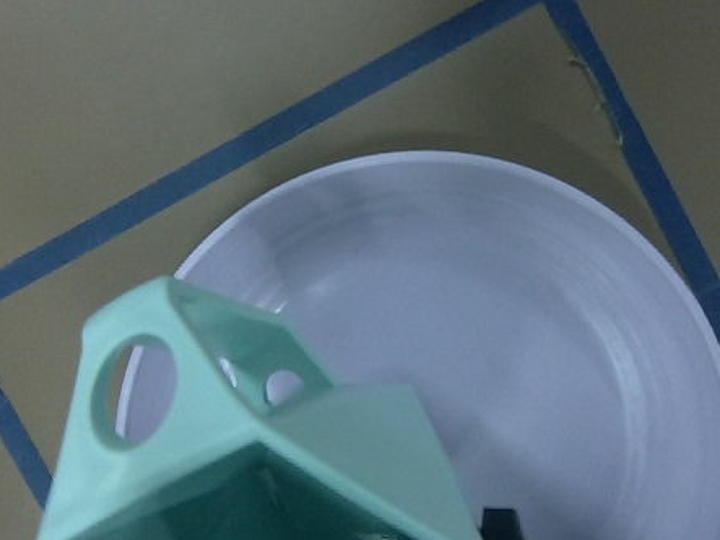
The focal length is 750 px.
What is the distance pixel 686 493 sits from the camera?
242 millimetres

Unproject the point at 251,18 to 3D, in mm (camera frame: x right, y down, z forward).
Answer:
(-37, -85, 261)

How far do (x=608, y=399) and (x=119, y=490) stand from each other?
0.563 ft

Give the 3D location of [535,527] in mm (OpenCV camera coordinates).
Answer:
(61, 90, 259)

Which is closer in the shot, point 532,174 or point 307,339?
point 532,174

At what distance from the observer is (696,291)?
0.824 feet

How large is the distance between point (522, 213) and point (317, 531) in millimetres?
118

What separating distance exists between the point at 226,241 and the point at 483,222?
8.3cm

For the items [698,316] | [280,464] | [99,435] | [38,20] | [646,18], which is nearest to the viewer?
[99,435]

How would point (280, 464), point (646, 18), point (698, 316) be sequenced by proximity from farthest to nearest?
point (646, 18) > point (698, 316) > point (280, 464)

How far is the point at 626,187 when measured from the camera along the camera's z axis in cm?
25.2

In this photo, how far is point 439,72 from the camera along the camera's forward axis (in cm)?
25.6

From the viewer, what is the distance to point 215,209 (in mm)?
267

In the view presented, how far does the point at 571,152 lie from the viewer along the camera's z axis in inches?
9.95

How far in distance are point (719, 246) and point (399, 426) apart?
0.141 metres

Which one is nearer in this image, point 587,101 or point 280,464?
point 280,464

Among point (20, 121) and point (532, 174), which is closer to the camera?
point (532, 174)

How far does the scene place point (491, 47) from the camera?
0.253 m

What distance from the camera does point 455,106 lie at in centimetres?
25.6

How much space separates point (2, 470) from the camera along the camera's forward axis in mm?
282

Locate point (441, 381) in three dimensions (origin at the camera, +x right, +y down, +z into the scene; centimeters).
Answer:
(2.8, 3.9, 25.9)

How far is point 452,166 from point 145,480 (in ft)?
0.447

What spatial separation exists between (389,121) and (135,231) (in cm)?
9.7
